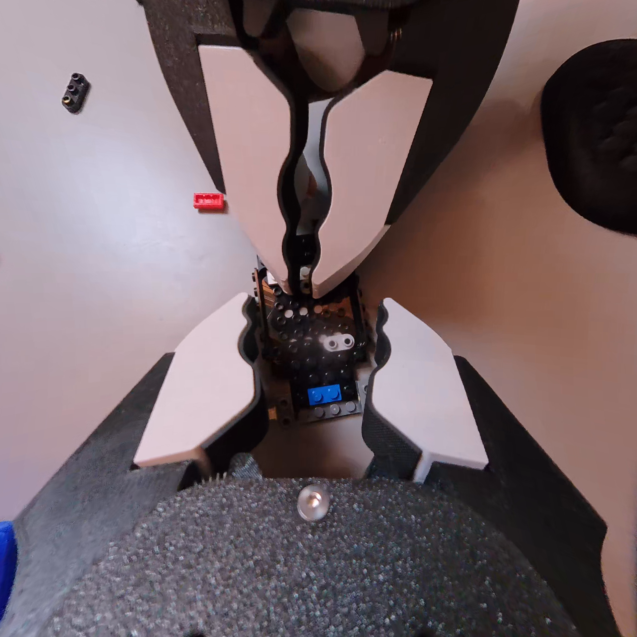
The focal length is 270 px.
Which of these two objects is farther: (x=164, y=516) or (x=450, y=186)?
(x=450, y=186)

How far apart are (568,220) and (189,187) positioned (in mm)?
229

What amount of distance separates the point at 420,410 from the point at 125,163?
0.196 m

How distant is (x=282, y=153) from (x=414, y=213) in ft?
0.329

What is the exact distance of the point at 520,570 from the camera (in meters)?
0.042

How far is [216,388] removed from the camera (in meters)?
0.076

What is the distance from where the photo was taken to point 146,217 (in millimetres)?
149

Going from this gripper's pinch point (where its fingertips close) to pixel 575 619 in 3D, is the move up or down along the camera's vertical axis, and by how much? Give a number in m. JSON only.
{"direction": "down", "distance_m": 0.055}

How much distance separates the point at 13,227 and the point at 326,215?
0.171 meters

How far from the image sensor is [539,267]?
15.8 cm

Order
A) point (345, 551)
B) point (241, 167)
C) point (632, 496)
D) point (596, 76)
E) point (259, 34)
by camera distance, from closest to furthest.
1. point (345, 551)
2. point (259, 34)
3. point (241, 167)
4. point (632, 496)
5. point (596, 76)

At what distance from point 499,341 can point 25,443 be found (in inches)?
9.60

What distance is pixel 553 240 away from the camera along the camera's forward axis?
0.531ft

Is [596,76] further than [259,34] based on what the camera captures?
Yes

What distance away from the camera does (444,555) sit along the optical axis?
0.141 ft

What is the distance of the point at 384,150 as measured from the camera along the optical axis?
0.082 meters

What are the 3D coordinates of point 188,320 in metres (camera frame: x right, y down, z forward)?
(-0.068, 0.001, 0.141)

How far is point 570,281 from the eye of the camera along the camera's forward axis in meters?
0.158

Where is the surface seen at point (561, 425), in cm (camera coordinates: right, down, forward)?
(13.0, 5.7, 14.3)

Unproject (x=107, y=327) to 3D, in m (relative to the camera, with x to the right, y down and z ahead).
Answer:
(-0.108, 0.005, 0.137)

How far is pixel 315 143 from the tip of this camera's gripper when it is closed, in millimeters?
99

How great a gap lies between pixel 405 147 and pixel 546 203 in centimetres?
14.5

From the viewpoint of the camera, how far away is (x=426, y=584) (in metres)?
0.040

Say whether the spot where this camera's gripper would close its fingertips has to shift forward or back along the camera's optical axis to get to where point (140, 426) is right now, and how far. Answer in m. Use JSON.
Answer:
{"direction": "back", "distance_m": 0.078}

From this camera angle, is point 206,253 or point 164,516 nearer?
point 164,516

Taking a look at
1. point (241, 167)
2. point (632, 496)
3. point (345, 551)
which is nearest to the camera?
point (345, 551)

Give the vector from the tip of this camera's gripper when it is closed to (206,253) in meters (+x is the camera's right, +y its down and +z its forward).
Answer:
(-0.061, -0.026, 0.004)
